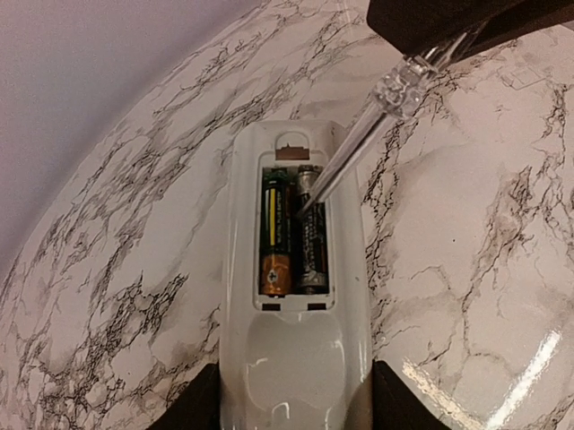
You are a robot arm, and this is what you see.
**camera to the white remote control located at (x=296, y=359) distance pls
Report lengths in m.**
0.080 meters

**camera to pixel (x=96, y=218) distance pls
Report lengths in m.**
0.328 meters

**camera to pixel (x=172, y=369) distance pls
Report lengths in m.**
0.216 meters

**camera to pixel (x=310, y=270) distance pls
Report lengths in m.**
0.092 meters

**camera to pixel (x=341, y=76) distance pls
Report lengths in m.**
0.298 meters

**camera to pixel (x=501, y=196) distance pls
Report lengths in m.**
0.195 meters

